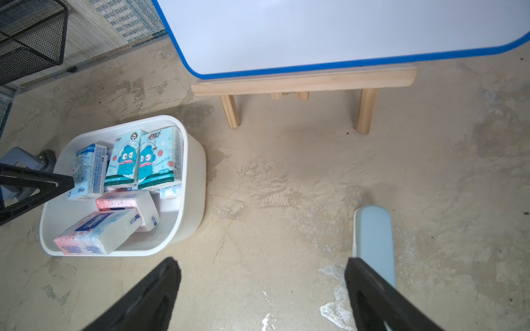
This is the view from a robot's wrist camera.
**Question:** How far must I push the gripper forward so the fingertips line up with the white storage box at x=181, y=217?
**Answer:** 10.4 cm

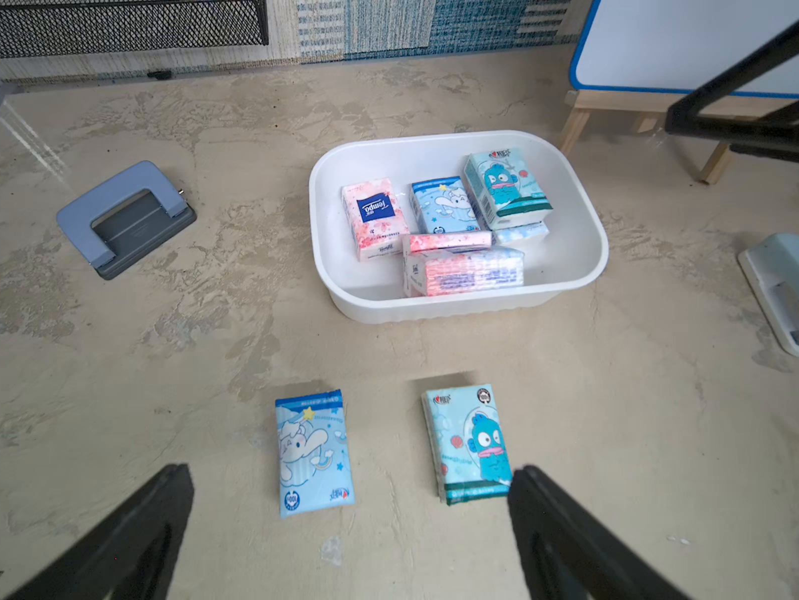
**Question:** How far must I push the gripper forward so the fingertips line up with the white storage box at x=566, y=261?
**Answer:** 22.6 cm

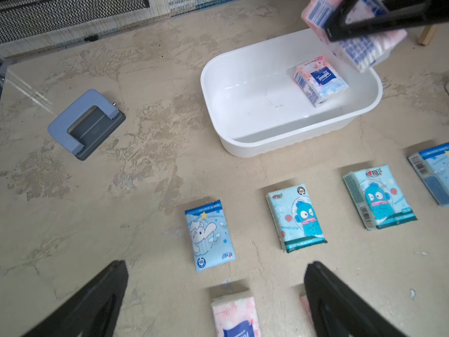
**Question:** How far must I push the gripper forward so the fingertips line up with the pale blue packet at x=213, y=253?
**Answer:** 9.6 cm

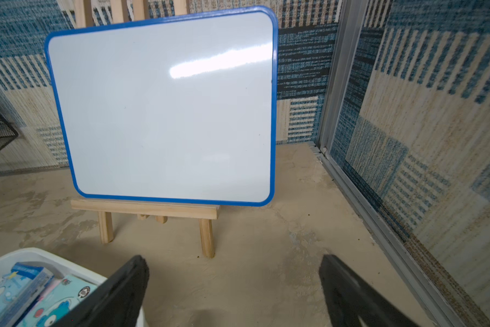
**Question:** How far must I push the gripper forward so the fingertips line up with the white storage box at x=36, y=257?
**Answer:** 9.8 cm

